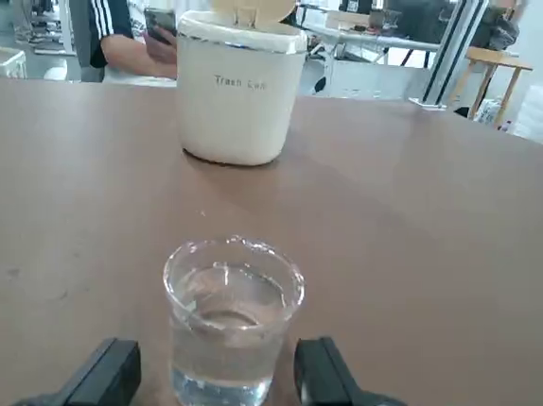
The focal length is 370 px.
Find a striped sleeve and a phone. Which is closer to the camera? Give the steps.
Striped sleeve: pixel (109, 14), depth ≈ 103.3 cm
Phone: pixel (157, 18), depth ≈ 92.0 cm
Compare the depths: 92.0 < 103.3
Closer: phone
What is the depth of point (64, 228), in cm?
28.0
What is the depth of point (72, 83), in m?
0.595
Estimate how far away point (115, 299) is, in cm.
22.7
